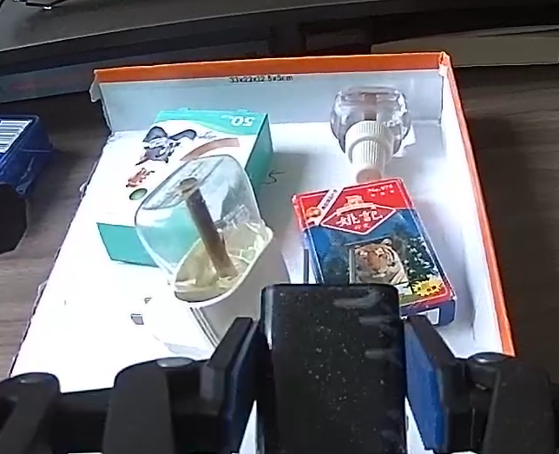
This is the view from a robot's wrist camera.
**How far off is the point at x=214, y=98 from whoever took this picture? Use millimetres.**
416 mm from the camera.

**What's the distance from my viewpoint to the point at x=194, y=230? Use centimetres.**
The camera is 25.1 cm from the point at x=194, y=230.

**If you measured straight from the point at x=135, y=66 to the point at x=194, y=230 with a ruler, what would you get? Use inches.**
It comes to 7.9 in.

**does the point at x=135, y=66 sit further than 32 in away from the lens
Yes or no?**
No.

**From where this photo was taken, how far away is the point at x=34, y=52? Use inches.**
15.9 in, roughly.

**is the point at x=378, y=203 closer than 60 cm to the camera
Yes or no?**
Yes.

